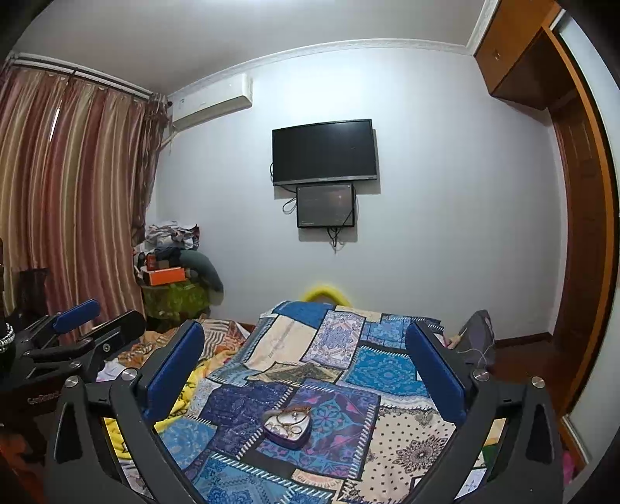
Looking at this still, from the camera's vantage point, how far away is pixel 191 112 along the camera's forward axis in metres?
1.74

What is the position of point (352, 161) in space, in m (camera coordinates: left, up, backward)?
(-0.336, 0.634, -1.496)

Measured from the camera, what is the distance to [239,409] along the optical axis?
0.45 metres

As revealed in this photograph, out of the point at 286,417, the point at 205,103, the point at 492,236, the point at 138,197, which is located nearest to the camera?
the point at 286,417

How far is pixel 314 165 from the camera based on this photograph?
1568 millimetres

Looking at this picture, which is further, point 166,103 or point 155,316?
point 166,103

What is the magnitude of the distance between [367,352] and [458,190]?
1.30 m

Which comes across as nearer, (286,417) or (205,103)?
(286,417)

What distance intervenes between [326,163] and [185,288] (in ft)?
4.58

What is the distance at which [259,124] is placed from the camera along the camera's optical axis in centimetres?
171.8

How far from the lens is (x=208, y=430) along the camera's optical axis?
0.41m

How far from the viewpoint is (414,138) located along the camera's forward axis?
1.41 m

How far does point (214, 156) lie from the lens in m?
1.86

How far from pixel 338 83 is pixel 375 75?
309 mm

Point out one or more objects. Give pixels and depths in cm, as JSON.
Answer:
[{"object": "jewelry", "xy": [288, 422], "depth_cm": 39.4}]

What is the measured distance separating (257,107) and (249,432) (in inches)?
82.57

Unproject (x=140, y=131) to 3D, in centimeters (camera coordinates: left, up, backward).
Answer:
(160.4, 124.0, -172.7)

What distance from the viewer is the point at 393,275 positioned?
1.58m
